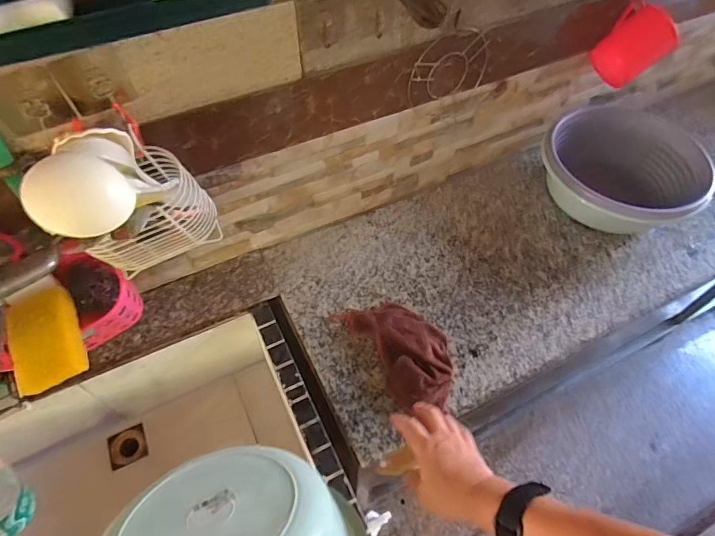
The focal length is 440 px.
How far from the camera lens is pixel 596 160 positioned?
1.01 m

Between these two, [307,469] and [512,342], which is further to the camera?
[512,342]

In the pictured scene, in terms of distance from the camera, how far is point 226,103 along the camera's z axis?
0.57 meters

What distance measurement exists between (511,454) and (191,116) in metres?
1.31

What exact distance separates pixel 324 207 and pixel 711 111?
1229mm

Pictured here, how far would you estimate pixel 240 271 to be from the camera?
0.79 meters

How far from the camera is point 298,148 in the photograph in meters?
0.69

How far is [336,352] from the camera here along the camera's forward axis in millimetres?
714

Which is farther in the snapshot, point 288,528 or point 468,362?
point 468,362

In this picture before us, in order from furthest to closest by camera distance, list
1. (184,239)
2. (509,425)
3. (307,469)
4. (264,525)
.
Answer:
(509,425)
(184,239)
(307,469)
(264,525)

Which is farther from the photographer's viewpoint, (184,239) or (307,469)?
(184,239)

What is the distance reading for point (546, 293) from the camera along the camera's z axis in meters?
0.80

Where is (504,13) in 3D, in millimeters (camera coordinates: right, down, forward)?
(226, -392, 673)

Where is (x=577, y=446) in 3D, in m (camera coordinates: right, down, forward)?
(0.701, 0.568, 1.395)

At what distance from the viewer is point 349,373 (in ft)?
2.28

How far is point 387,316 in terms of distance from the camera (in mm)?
732

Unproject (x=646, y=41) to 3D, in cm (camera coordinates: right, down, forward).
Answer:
(51.1, -40.1, 77.5)

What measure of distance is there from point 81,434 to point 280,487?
0.56 metres

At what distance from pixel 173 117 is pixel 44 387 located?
0.37 metres

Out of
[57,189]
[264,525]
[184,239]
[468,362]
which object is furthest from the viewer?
[468,362]

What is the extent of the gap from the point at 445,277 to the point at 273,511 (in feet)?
1.63

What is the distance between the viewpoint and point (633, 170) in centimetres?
94.8

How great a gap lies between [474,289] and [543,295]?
12.4cm
